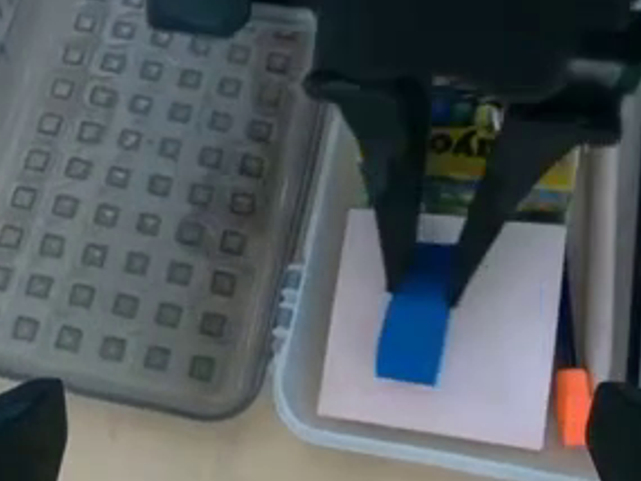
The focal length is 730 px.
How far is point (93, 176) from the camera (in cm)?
30.3
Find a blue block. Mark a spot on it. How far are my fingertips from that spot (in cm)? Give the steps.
Where the fingertips would meet: at (326, 426), depth ≈ 11.0 cm
Blue block: at (419, 313), depth ≈ 23.2 cm
Forward = object depth - fingertip depth = 23.2 - 11.0 = 12.2 cm
Right of the fingertips ≈ 4.1 cm
Down from the fingertips ≈ -1.4 cm
Distance = sqrt(forward^2 + right^2 + down^2) = sqrt(12.2^2 + 4.1^2 + (-1.4)^2) = 12.9 cm
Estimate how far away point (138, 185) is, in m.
0.299
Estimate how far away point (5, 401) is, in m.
0.099
